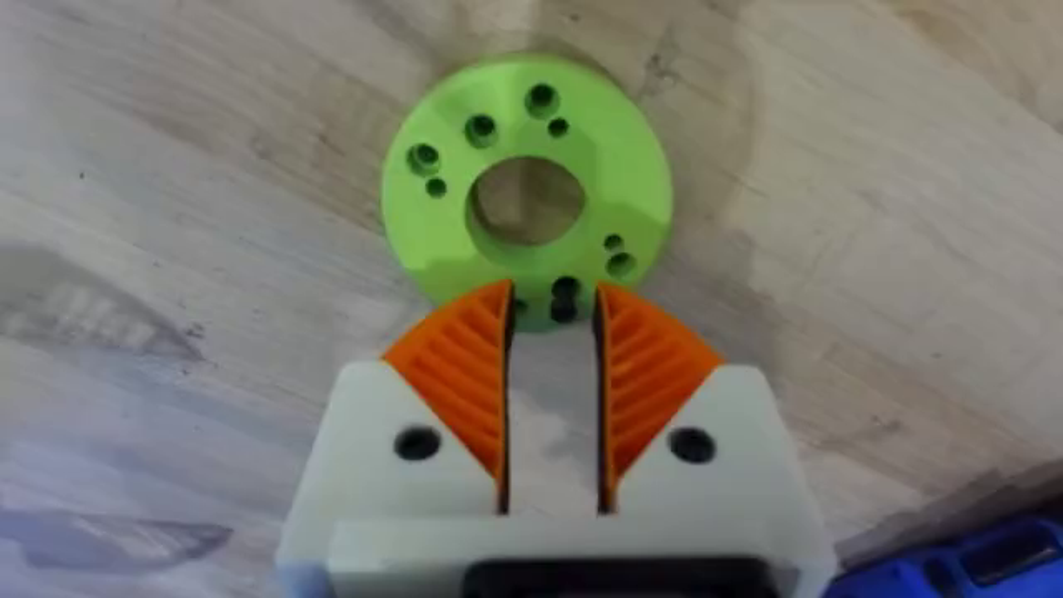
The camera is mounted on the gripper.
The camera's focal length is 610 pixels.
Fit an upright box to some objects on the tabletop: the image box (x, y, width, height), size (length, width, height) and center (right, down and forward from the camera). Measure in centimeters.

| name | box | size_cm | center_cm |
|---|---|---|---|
| green plastic ring | [382, 55, 291, 276] | [8.8, 8.3, 2.2] | [-0.3, -3.4, 19.7] |

